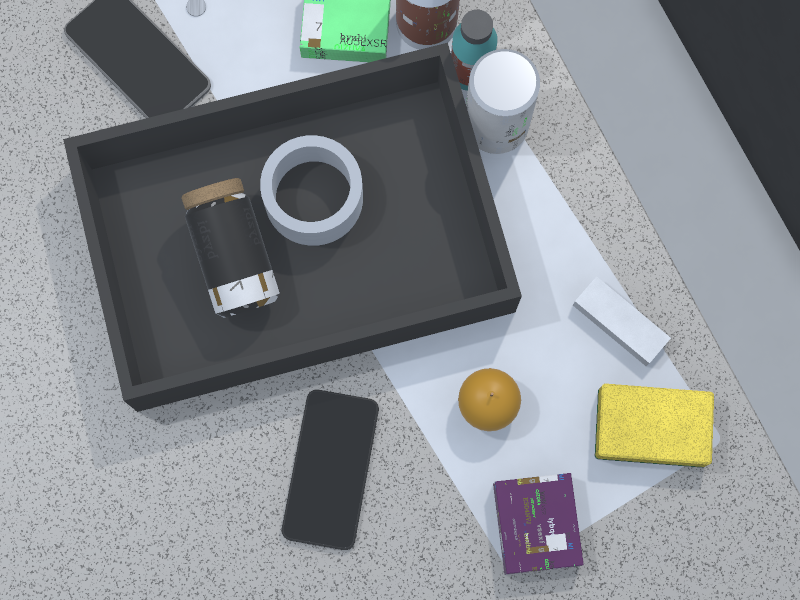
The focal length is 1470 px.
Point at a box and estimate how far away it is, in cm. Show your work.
Position in the image: (538, 523)
Endpoints: (532, 477), (543, 569)
Span in the image = √((543 − 532)² + (569 − 477)²) = 93 px
Real span ≈ 8.5 cm
Distance from the camera = focal length × real span / span in the image = 1470 × 8.5 / 93 = 134.4 cm
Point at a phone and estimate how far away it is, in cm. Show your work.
Position in the image: (330, 470)
Endpoints: (316, 544), (343, 394)
Span in the image = √((343 − 316)² + (544 − 394)²) = 152 px
Real span ≈ 14.4 cm
Distance from the camera = focal length × real span / span in the image = 1470 × 14.4 / 152 = 139.3 cm
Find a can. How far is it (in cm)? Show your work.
Position in the image: (502, 99)
Endpoints: (467, 93), (533, 109)
Span in the image = √((533 − 467)² + (109 − 93)²) = 68 px
Real span ≈ 6.4 cm
Distance from the camera = focal length × real span / span in the image = 1470 × 6.4 / 68 = 138.4 cm
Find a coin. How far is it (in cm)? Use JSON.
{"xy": [196, 7], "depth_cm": 151.1}
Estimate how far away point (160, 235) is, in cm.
145.8
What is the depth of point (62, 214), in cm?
146.6
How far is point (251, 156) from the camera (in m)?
1.48
